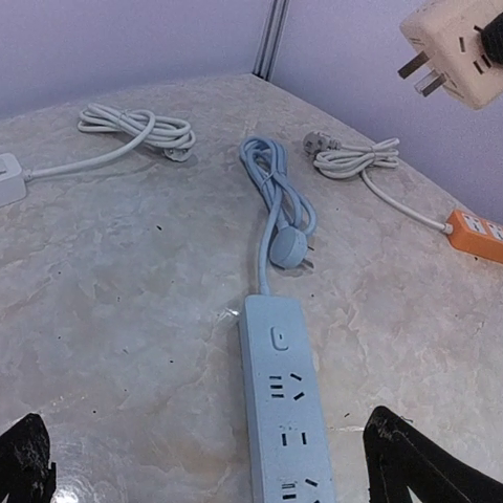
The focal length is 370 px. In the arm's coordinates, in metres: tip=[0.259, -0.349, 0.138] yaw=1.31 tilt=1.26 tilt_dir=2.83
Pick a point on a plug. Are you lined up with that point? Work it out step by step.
Plug: at (443, 30)
Where the gripper would land if lowered vertically: (171, 498)
Gap right in the picture ≈ 0.102 m
Gap up in the picture ≈ 0.131 m
Picture right, in the arm's axes = (cos(yaw), sin(yaw)) = (cos(1.31), sin(1.31)) = (0.258, 0.966)
Picture up, in the arm's axes = (-sin(yaw), cos(yaw)) = (-0.966, 0.258)
Move = gap right × picture right + gap up × picture up = 0.102 × (0.258, 0.966) + 0.131 × (-0.966, 0.258) = (-0.100, 0.132) m
Target = tip + move = (0.259, -0.349) + (-0.100, 0.132) = (0.159, -0.217) m
Length of the move = √((-0.100)² + 0.132²) = 0.166 m
Lined up (within 0.02 m)? 0.166 ≥ 0.02, so no
